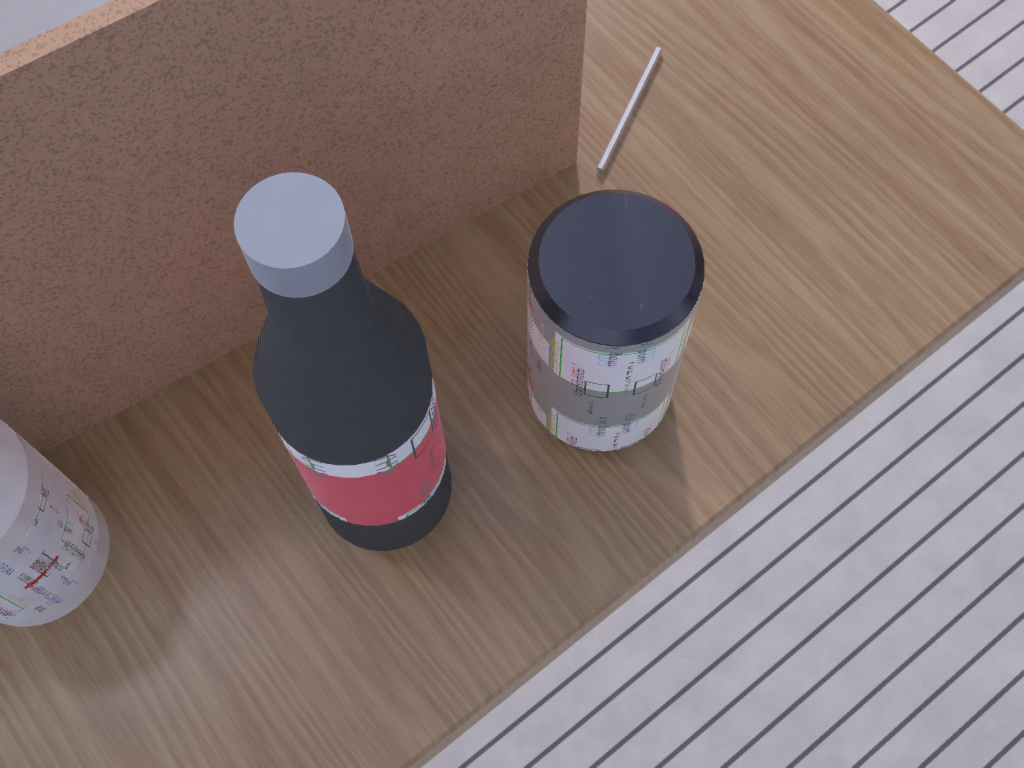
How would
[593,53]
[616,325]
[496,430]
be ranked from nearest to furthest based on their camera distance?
[616,325] < [496,430] < [593,53]

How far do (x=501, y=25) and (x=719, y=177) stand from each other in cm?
16.9

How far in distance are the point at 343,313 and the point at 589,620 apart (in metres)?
0.22

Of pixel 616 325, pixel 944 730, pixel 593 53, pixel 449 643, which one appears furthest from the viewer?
pixel 944 730

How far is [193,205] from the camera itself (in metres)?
0.45

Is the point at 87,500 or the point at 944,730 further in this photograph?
the point at 944,730

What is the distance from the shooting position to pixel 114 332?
1.617ft

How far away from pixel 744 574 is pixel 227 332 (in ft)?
2.92

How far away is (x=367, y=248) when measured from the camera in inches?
21.72

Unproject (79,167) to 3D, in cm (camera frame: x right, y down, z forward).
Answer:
(-14.7, -7.4, 40.2)

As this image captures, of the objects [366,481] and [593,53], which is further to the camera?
[593,53]

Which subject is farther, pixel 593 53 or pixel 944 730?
pixel 944 730

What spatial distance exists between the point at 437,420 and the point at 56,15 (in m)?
0.35

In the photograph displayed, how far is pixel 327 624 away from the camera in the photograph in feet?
1.66

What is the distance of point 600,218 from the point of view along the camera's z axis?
44.3 centimetres

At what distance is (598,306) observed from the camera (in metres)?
0.43

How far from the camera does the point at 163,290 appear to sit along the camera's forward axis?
48.8cm

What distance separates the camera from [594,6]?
63.6cm

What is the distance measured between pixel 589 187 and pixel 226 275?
7.48 inches

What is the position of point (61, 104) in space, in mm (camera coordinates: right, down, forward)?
(-143, -89, 375)

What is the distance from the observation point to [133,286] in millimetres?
474

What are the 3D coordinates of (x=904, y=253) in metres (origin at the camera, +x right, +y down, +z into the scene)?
(0.191, -0.063, 0.574)

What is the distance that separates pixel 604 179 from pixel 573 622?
0.733 feet
